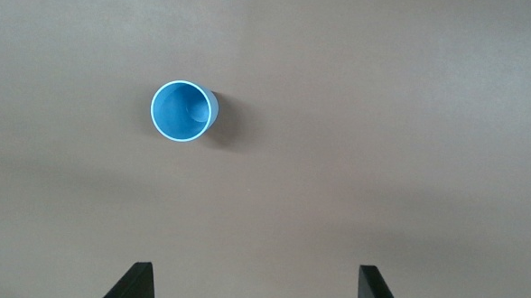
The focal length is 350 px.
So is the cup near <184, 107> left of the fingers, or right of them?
Left.
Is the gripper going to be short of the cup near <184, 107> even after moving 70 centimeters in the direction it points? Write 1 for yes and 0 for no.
0
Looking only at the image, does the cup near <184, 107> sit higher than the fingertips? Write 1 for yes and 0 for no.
1.
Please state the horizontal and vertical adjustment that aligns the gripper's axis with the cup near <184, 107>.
Left by 13.8 centimeters, up by 7.4 centimeters.
